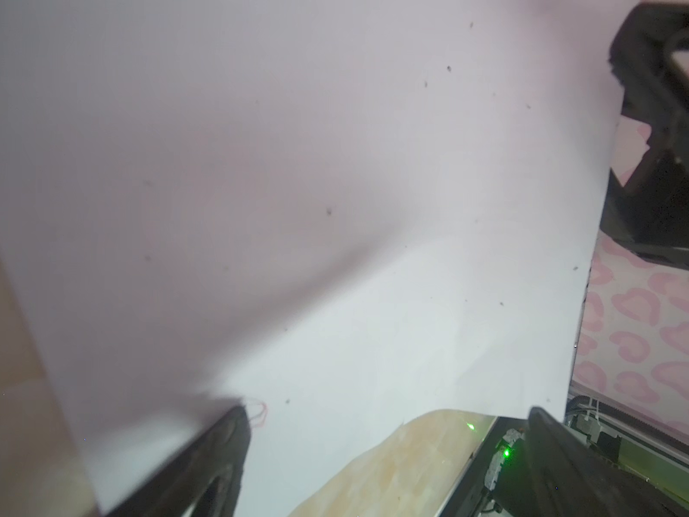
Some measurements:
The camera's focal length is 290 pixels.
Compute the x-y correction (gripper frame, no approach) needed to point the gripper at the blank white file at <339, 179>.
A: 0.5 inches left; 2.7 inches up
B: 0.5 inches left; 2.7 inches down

A

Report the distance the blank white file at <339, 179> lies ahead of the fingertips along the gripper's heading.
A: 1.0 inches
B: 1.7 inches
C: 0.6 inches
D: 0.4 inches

A

